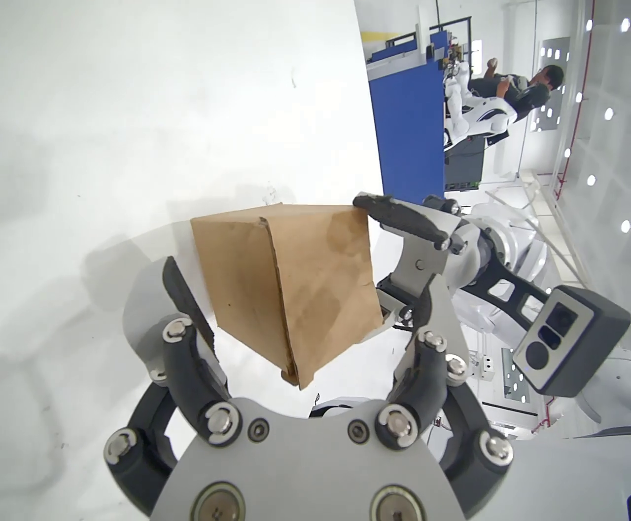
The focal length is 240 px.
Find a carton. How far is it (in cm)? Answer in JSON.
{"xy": [296, 290], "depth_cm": 11.5}
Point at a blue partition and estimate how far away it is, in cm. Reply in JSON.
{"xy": [410, 108], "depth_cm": 85.8}
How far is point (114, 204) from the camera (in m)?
0.124
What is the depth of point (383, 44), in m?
2.731
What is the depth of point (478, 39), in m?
4.798
